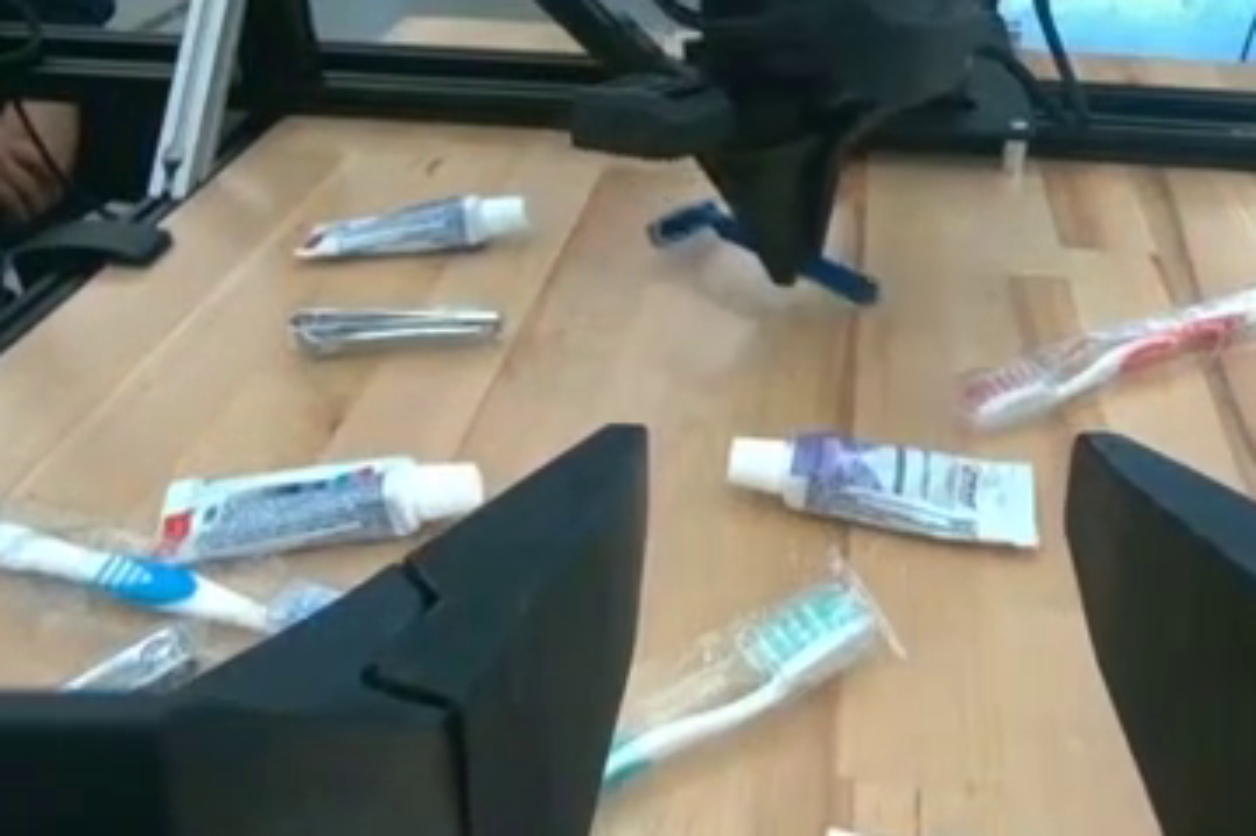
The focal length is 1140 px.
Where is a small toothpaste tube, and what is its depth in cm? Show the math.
Position in the image: (460, 222)
Edges: (304, 238), (527, 217)
Size in pixels = sqrt((527 - 304)**2 + (238 - 217)**2) = 224 px
Real size ~ 10.0 cm
Distance from the camera = focal length * real size / size in pixels = 1140 * 10.0 / 224 = 50.9 cm
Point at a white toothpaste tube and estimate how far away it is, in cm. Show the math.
Position in the image: (337, 501)
Edges: (163, 524), (479, 487)
Size in pixels = sqrt((479 - 163)**2 + (524 - 487)**2) = 318 px
Real size ~ 10.0 cm
Distance from the camera = focal length * real size / size in pixels = 1140 * 10.0 / 318 = 35.8 cm
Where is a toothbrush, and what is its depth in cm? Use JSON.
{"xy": [1, 547], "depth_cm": 34.3}
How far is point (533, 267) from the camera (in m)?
0.511
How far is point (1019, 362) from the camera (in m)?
0.428
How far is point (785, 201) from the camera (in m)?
0.454
